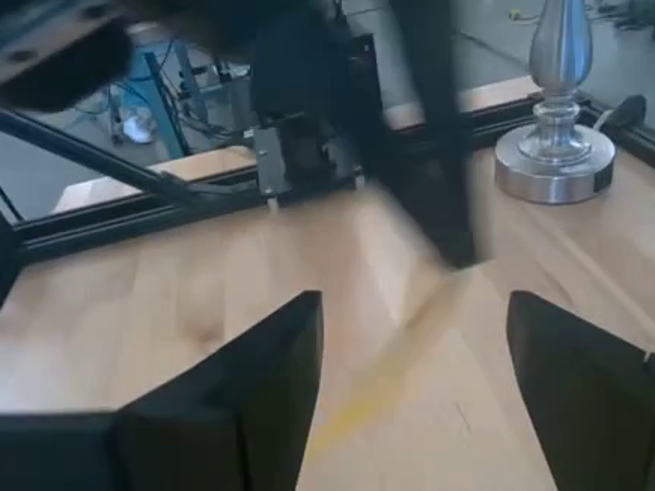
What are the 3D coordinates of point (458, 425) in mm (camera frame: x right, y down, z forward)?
(89, 121, 325)

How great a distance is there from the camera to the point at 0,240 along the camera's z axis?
57.7 centimetres

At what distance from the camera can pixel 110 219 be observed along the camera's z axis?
0.616m

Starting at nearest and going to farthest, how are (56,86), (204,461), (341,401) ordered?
(204,461) → (56,86) → (341,401)

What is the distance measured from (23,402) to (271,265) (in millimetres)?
234

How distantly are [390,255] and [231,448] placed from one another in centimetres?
43.1

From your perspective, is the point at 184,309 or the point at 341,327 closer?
the point at 341,327

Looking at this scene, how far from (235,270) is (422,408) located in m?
0.252

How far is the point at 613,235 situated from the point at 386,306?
22.6 centimetres

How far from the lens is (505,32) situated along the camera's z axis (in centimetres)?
289.1

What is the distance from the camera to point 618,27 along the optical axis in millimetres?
3421

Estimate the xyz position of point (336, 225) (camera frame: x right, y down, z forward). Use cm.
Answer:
(1.1, -2.2, 54.1)

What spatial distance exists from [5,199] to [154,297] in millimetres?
256

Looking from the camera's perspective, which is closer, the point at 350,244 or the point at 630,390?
the point at 630,390

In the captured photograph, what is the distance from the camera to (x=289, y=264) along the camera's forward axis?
0.503 meters

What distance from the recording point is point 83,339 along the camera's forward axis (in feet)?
1.563

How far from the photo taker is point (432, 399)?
344mm

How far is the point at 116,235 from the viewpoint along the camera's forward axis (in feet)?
1.978

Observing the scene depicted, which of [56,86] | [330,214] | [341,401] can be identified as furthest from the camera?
[330,214]

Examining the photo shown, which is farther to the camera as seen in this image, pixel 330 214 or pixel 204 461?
pixel 330 214

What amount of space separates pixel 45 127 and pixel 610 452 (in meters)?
0.567

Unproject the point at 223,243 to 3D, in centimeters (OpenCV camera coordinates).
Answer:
(-11.3, -0.3, 55.8)

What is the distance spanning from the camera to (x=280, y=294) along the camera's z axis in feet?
1.541
